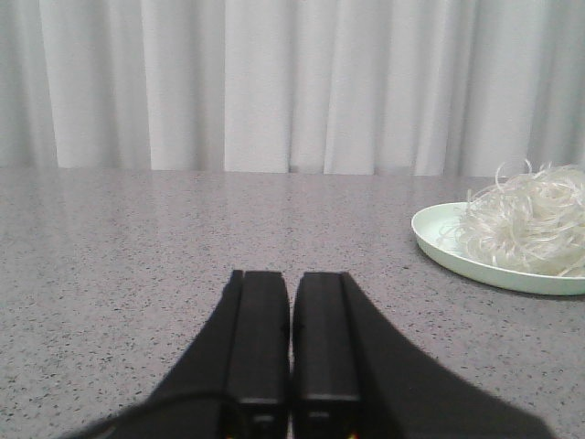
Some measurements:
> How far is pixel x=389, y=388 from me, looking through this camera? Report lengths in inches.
2.6
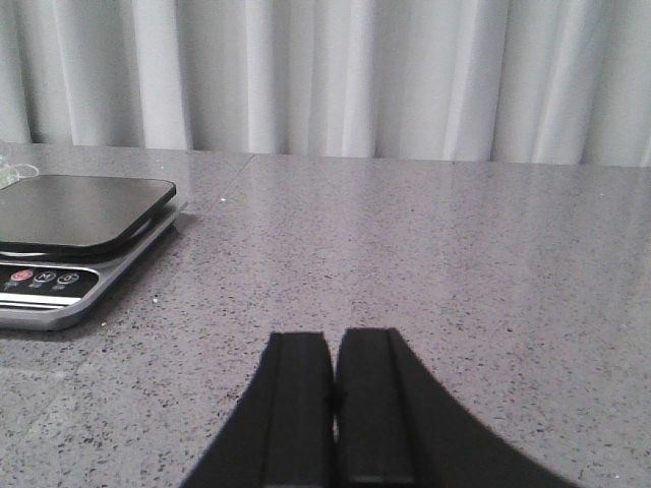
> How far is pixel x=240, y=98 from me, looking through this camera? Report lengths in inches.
27.6
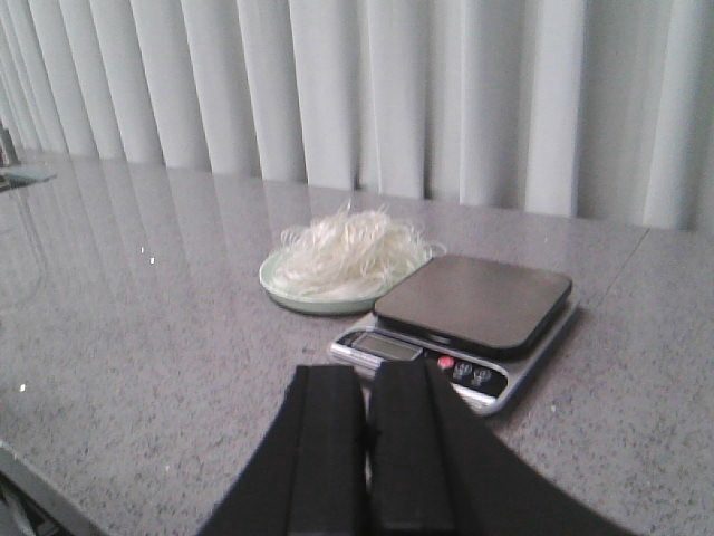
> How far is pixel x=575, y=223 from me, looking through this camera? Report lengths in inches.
28.2
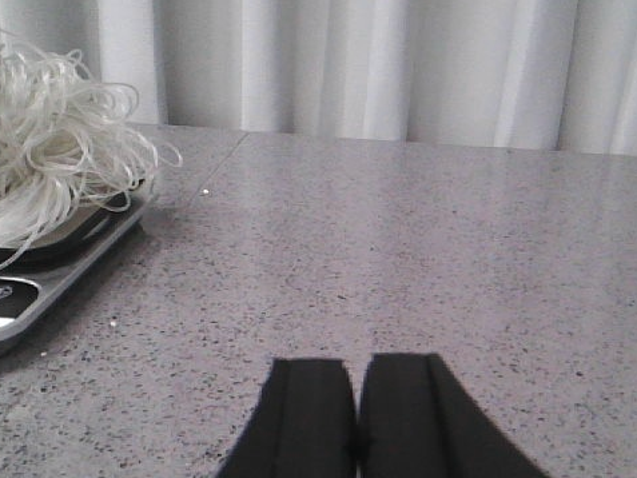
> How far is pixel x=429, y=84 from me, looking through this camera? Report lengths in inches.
26.9
